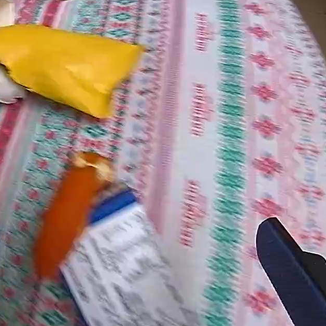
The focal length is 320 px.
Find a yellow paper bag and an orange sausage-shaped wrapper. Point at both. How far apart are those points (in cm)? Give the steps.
Yellow paper bag: pixel (62, 65), depth ≈ 21.5 cm
Orange sausage-shaped wrapper: pixel (67, 215), depth ≈ 15.5 cm
Difference in the image plane ≈ 9.0 cm
Depth difference = 21.5 - 15.5 = 6.0 cm
Distance = √(difference in the image plane² + depth difference²) = √(9.0² + 6.0²) = 10.8 cm
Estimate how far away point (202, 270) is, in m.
0.169
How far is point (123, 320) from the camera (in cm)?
14.4
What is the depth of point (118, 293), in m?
0.150
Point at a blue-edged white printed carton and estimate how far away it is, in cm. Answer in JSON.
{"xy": [134, 293], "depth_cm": 15.0}
